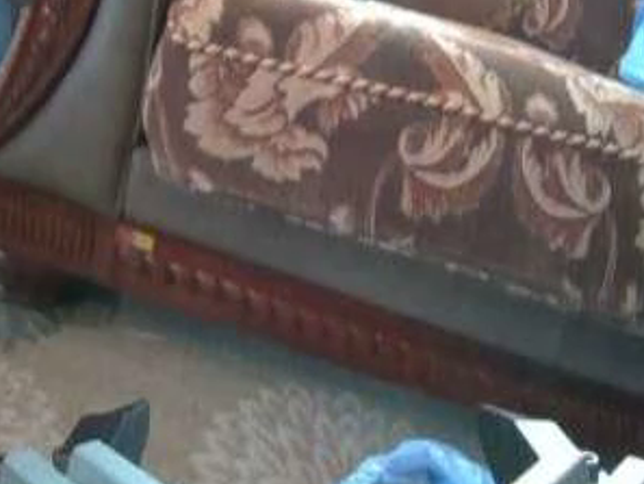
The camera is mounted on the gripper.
Operator: Checking: how far is the spot at column 176, row 339 from my camera right now (meters)?
Robot: 1.150
Operator: Checking: how far is the spot at column 380, row 304 from my camera right now (meters)?
Robot: 1.079
Operator: Checking: how far is the spot at column 564, row 333 from my camera right now (meters)?
Robot: 1.082
